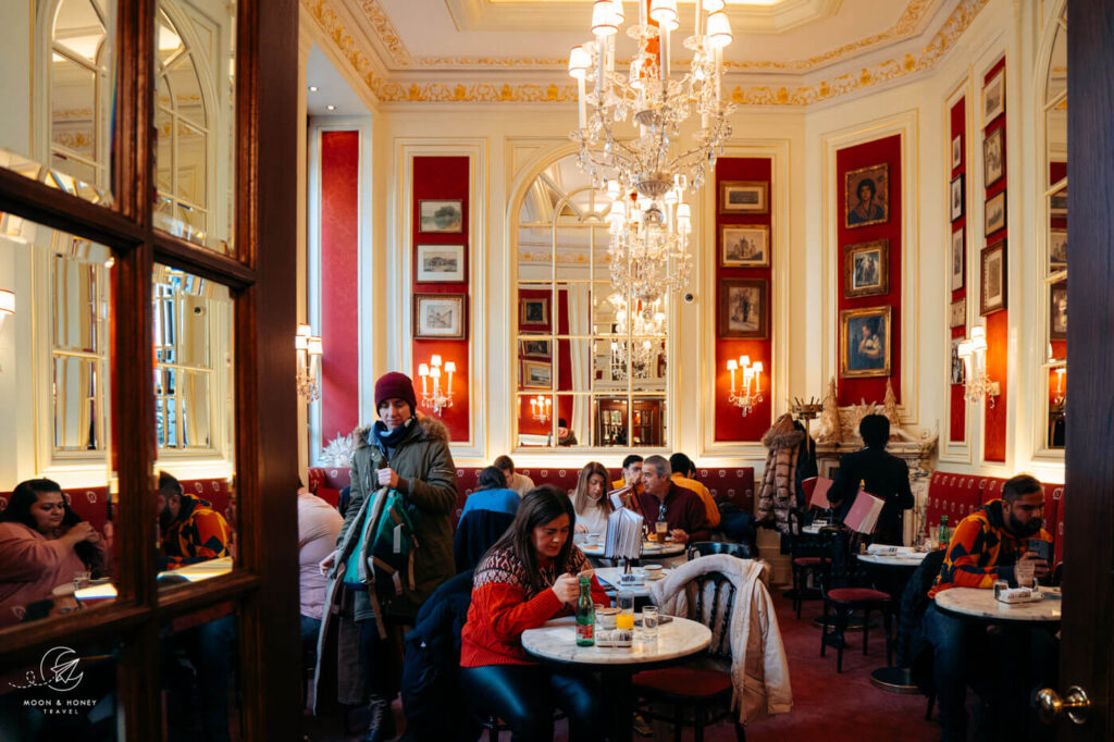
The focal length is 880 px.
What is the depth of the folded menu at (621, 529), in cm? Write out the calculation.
Endpoints: (624, 506), (624, 558)
True span ≈ 28.6 cm
Span in pixels = 558 - 506 = 52 px
Depth = focal length × true span / span in pixels = 880 × 28.6 / 52 = 484.0 cm
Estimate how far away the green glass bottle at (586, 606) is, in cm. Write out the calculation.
Endpoints: (585, 573), (585, 647)
True span ≈ 26.9 cm
Span in pixels = 647 - 573 = 74 px
Depth = focal length × true span / span in pixels = 880 × 26.9 / 74 = 319.9 cm
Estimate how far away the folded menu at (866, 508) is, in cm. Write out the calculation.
Endpoints: (874, 494), (855, 532)
True span ≈ 26.1 cm
Span in pixels = √((874 - 855)² + (532 - 494)²) = 42 px
Depth = focal length × true span / span in pixels = 880 × 26.1 / 42 = 546.9 cm
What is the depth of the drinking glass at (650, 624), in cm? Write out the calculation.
Endpoints: (650, 605), (649, 641)
True span ≈ 14.1 cm
Span in pixels = √((650 - 649)² + (641 - 605)²) = 36 px
Depth = focal length × true span / span in pixels = 880 × 14.1 / 36 = 344.7 cm
